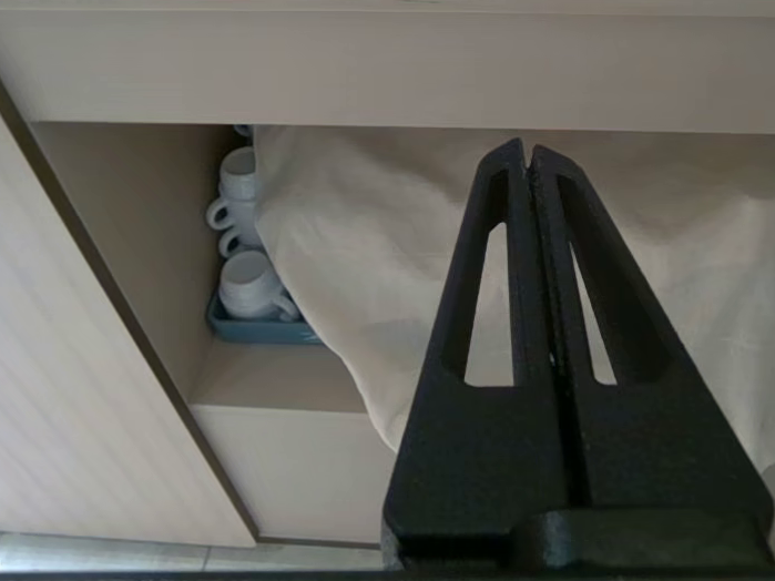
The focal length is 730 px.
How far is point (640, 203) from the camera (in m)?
0.71
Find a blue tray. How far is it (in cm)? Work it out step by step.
Location: (255, 332)
Opposite edges: (207, 312), (306, 344)
Size in pixels = sqrt((306 - 207)^2 + (344 - 312)^2) = 104 px
Actual size ≈ 12.1 cm
Depth = focal length * actual size / size in pixels = 730 * 12.1 / 104 = 84.9 cm
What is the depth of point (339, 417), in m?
0.79
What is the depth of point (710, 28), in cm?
43.4
